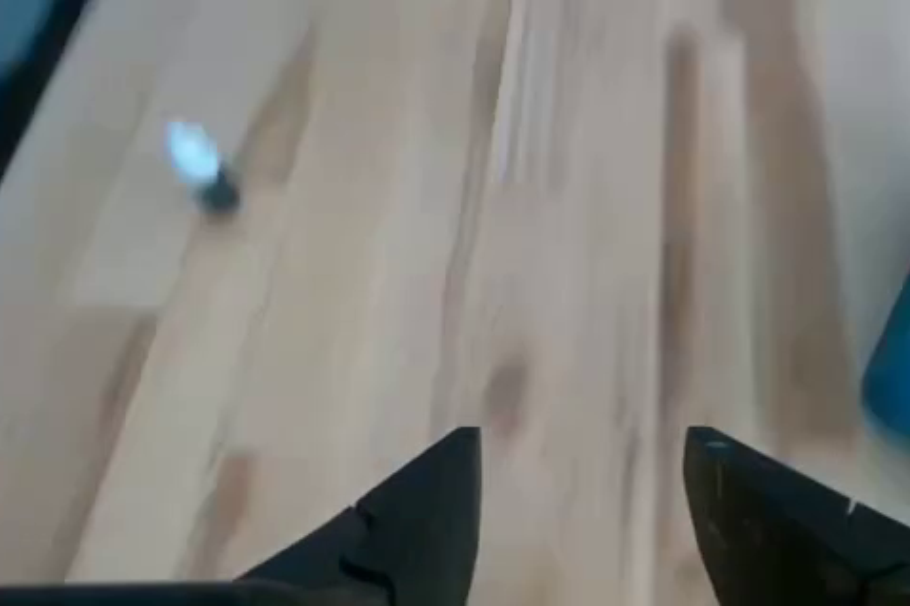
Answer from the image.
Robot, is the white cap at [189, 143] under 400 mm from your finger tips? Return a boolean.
true

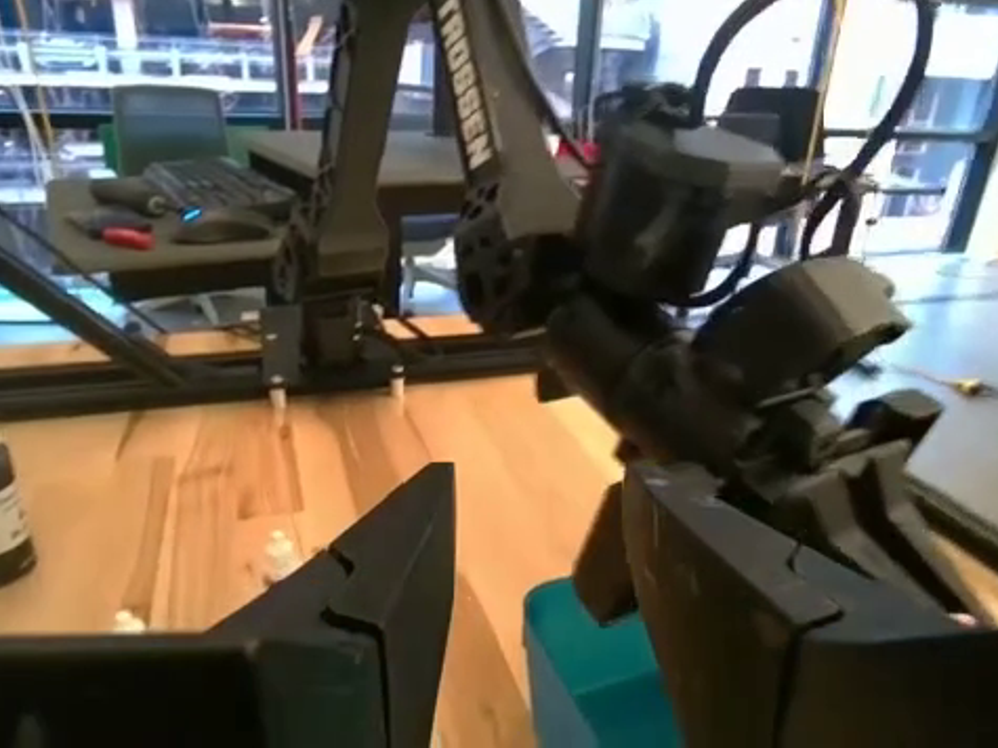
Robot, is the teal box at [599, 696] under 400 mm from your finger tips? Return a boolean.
true

